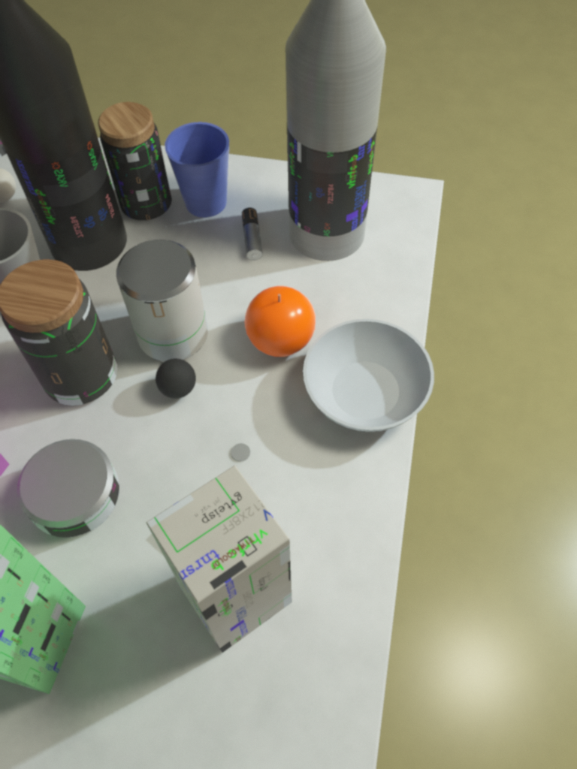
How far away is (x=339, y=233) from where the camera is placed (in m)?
0.768

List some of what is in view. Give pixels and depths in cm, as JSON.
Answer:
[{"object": "box", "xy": [227, 556], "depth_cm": 46.2}]

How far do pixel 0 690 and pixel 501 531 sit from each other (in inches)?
36.08

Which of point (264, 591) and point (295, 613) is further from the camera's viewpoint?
point (295, 613)

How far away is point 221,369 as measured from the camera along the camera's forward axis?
28.87 inches

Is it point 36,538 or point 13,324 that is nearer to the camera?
point 13,324

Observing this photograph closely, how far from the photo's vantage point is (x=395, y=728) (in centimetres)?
110.6

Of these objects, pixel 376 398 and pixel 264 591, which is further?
pixel 376 398

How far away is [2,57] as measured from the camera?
58.8cm

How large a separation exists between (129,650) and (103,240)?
0.424 m

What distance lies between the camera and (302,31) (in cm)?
60.1

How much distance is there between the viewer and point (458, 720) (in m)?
1.111

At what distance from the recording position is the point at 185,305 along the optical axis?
669 mm

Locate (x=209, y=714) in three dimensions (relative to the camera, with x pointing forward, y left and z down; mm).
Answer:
(568, 62, 262)

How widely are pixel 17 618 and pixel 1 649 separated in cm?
2.1

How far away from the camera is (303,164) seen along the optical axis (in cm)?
69.7

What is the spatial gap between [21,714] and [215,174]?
0.552 metres

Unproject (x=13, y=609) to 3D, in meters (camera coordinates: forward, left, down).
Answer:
(0.480, 0.185, 0.151)
